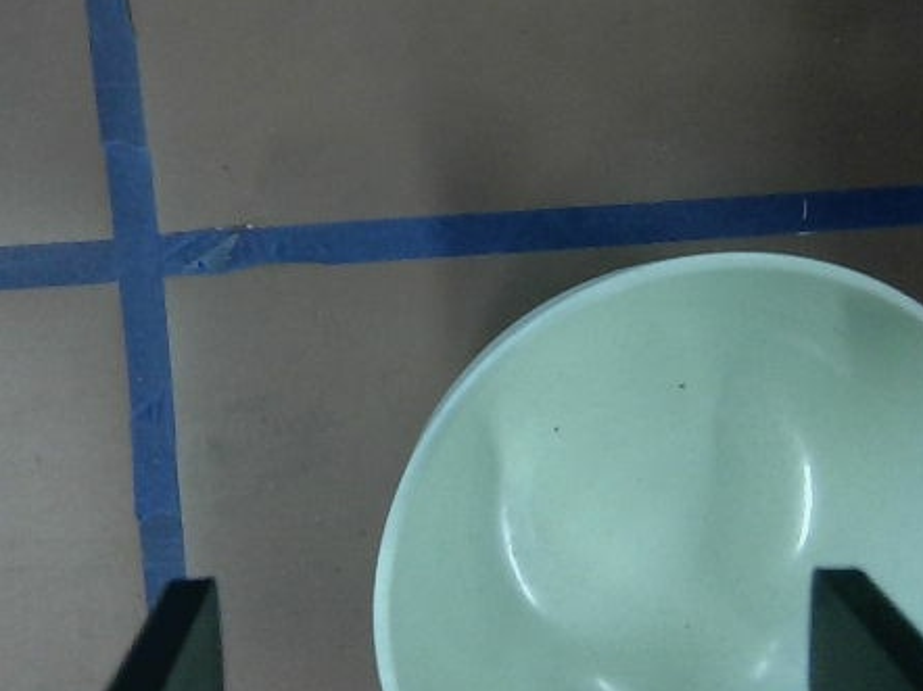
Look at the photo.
Q1. Align with the green bowl at 698,431: left or right?
A1. right

Q2. How far ahead of your fingertips is the green bowl at 698,431, counting only the way the gripper faces? No need to be exact.
A2. ~8 cm

